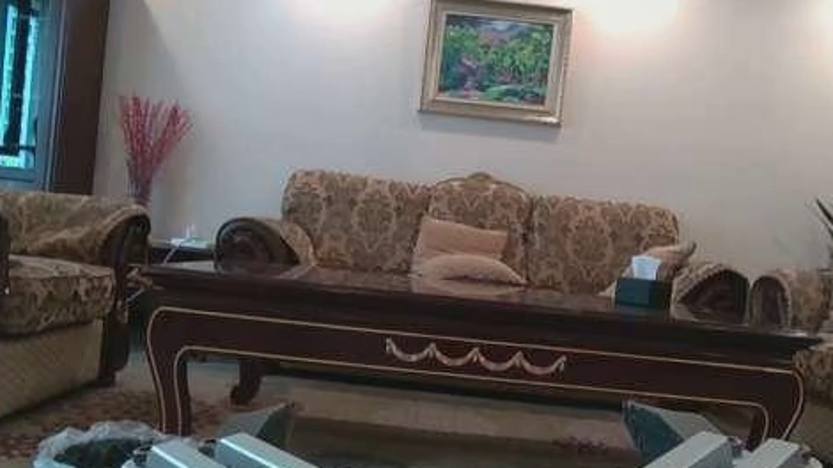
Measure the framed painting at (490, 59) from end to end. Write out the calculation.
Real size: about 75.8 cm
Opposite edges: (427, 53), (563, 67)
Size in the image = sqrt((563 - 427)^2 + (67 - 53)^2) = 137 px
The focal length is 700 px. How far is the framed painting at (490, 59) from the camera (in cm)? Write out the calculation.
Depth = focal length * real size / size in the image = 700 * 75.8 / 137 = 387.3 cm
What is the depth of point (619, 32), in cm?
384.5
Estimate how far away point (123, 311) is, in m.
2.500
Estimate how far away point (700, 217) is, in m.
3.838
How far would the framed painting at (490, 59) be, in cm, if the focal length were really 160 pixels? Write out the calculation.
Depth = focal length * real size / size in the image = 160 * 75.8 / 137 = 88.5 cm
